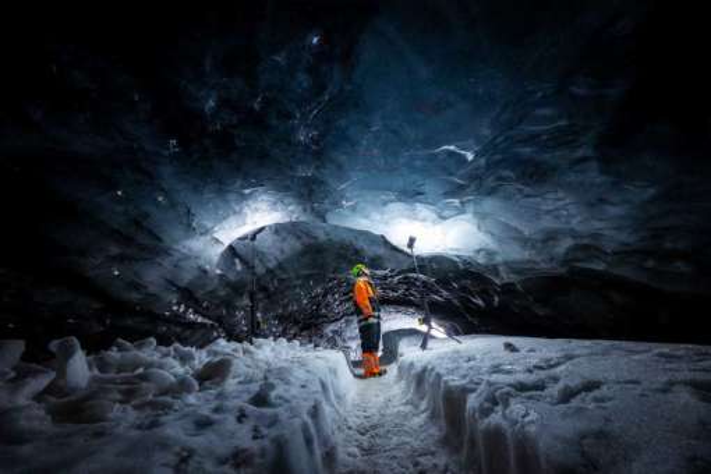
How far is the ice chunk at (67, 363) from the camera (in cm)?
211.7
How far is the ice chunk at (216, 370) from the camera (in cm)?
286.9
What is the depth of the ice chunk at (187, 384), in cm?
238.1
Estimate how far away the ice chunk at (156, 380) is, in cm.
235.7
